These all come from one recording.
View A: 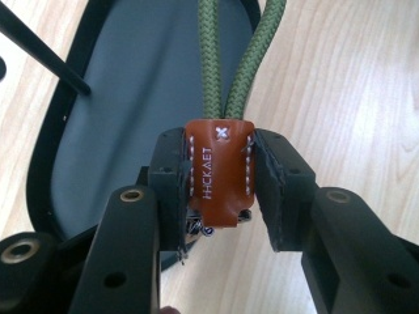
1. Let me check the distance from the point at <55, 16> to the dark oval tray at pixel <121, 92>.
99 mm
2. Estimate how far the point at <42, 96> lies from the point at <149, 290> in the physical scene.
272 mm
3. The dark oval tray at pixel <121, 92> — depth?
265 mm
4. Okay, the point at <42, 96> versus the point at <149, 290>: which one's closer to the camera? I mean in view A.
the point at <149, 290>
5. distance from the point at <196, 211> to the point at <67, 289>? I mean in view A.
45 mm
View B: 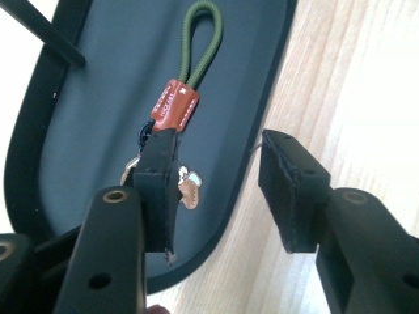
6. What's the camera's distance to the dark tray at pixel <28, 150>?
198 mm
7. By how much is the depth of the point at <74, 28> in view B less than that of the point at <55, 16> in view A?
56 mm
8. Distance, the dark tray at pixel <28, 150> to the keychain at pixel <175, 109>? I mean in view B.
109 mm
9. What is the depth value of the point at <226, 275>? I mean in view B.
210 mm
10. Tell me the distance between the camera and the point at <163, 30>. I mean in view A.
271 mm
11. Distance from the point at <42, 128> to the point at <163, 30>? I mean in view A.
141 mm
